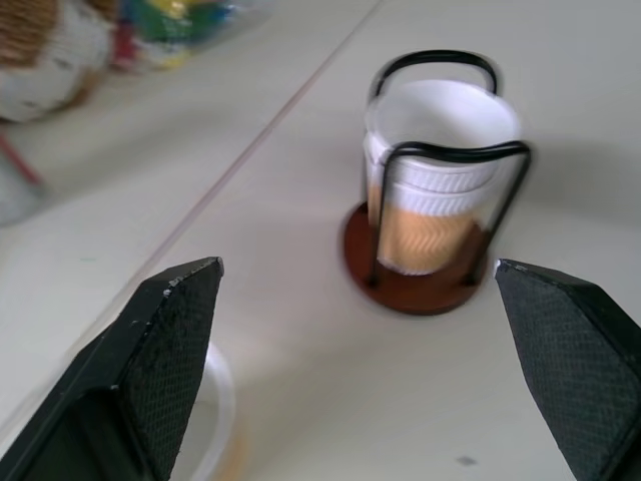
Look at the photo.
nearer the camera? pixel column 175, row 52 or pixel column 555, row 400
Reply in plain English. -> Should be pixel column 555, row 400.
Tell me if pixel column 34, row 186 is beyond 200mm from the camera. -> yes
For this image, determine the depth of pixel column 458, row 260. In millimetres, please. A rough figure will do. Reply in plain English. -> Close to 256mm.
